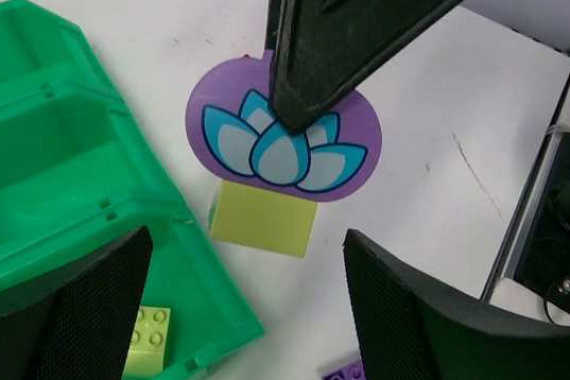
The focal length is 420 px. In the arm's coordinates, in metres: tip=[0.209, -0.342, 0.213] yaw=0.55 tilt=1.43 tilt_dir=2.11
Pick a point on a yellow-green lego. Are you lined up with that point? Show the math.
Yellow-green lego: at (253, 217)
Spot straight below the gripper: (245, 237)
Offset right in the image ≈ 0.002 m
Offset up in the image ≈ -0.002 m
Image right, in the arm's axes = (cos(yaw), sin(yaw)) = (cos(0.55), sin(0.55)) = (0.853, 0.523)
Image up, in the arm's axes = (-sin(yaw), cos(yaw)) = (-0.523, 0.853)
Move = offset right × image right + offset up × image up = 0.002 × (0.853, 0.523) + (-0.002) × (-0.523, 0.853) = (0.003, -0.001) m
Target = tip + move = (0.209, -0.342) + (0.003, -0.001) = (0.212, -0.343) m
Length of the move = √(0.003² + (-0.001)²) = 0.003 m
Lined up (within 0.02 m)? 0.003 < 0.02, so yes
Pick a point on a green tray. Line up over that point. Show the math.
Green tray: at (42, 170)
Spot straight below the gripper: (245, 237)
Offset right in the image ≈ -0.183 m
Offset up in the image ≈ 0.146 m
Image right, in the arm's axes = (cos(yaw), sin(yaw)) = (cos(0.55), sin(0.55)) = (0.853, 0.523)
Image up, in the arm's axes = (-sin(yaw), cos(yaw)) = (-0.523, 0.853)
Move = offset right × image right + offset up × image up = -0.183 × (0.853, 0.523) + 0.146 × (-0.523, 0.853) = (-0.232, 0.029) m
Target = tip + move = (0.209, -0.342) + (-0.232, 0.029) = (-0.023, -0.313) m
Length of the move = √((-0.232)² + 0.029²) = 0.234 m
Lined up to begin with (within 0.02 m)? 0.234 ≥ 0.02, so no
